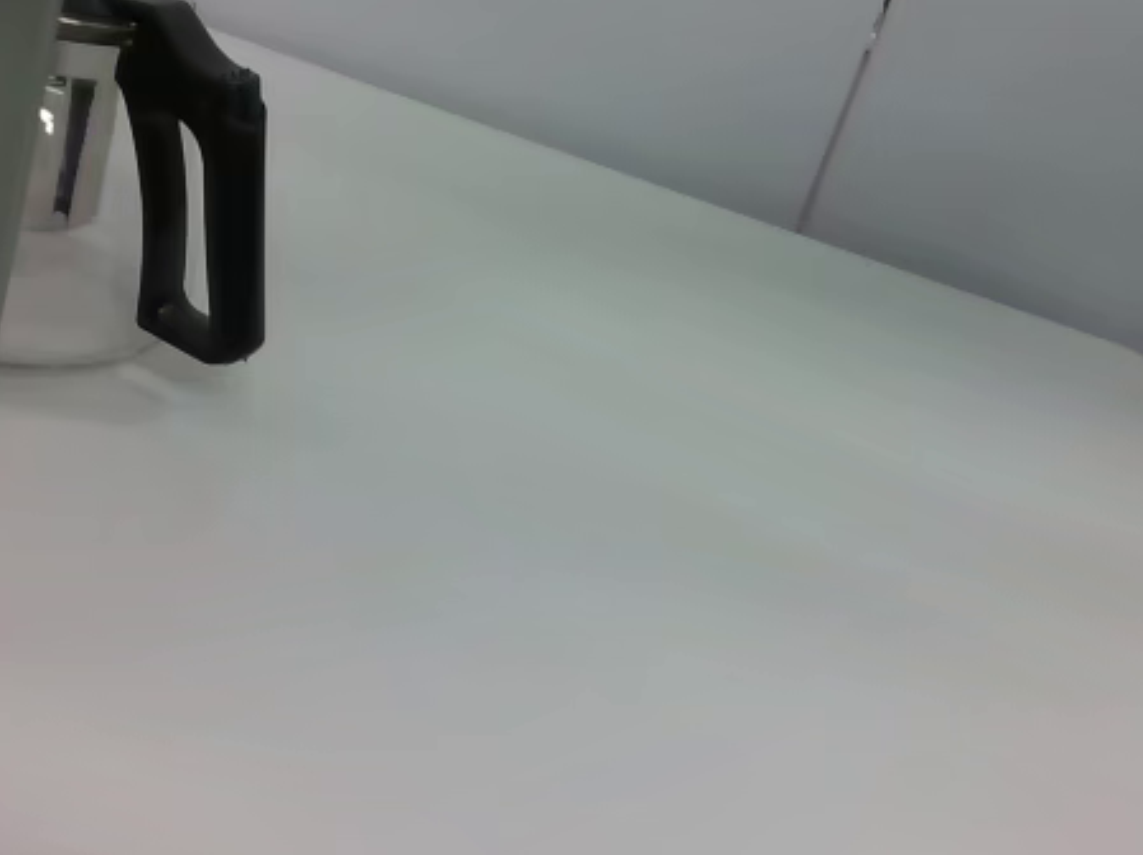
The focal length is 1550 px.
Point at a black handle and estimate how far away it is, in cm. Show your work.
Pixel: (179, 82)
Opposite edges: (184, 4), (214, 362)
Apparent span = √((214 − 184)² + (362 − 4)²) = 359 px
Physical span ≈ 10.8 cm
Depth = focal length × physical span / apparent span = 1550 × 10.8 / 359 = 46.6 cm
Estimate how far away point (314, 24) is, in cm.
88.0
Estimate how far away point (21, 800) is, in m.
0.331
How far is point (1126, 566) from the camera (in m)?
0.576
